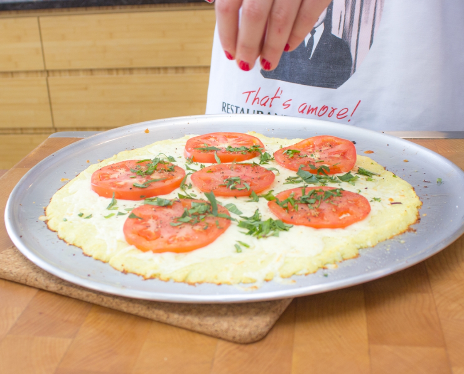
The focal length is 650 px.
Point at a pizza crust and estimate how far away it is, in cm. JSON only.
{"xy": [223, 252], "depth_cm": 46.4}
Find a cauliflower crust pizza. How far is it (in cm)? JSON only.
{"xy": [232, 207], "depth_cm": 51.8}
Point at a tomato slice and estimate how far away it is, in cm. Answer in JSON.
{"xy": [179, 234], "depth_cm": 47.4}
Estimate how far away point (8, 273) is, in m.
0.45
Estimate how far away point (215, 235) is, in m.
0.48
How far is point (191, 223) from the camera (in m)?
0.48
